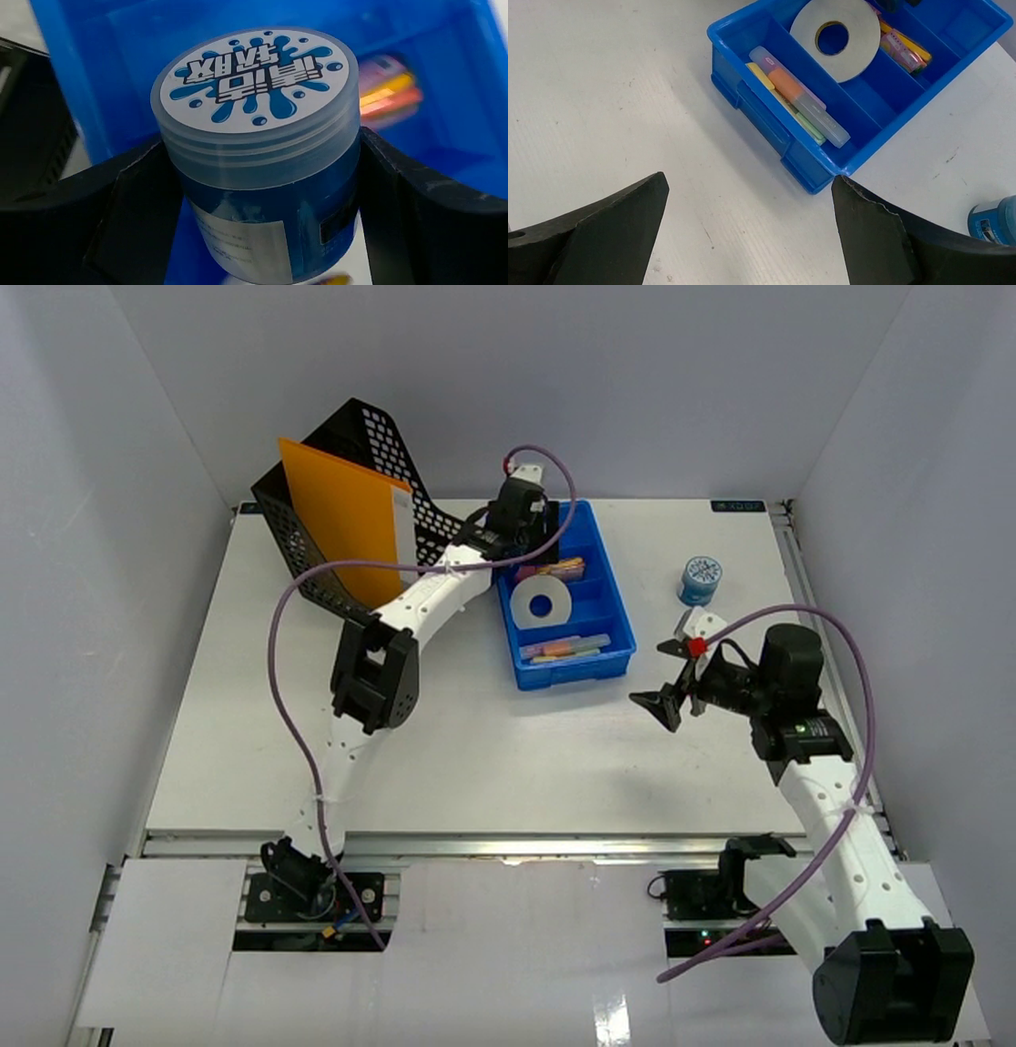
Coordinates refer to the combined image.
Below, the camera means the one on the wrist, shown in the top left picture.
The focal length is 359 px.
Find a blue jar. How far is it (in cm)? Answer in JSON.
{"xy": [260, 144], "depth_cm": 8.6}
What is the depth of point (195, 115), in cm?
9.4
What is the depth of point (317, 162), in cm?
9.4
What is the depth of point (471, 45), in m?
0.179
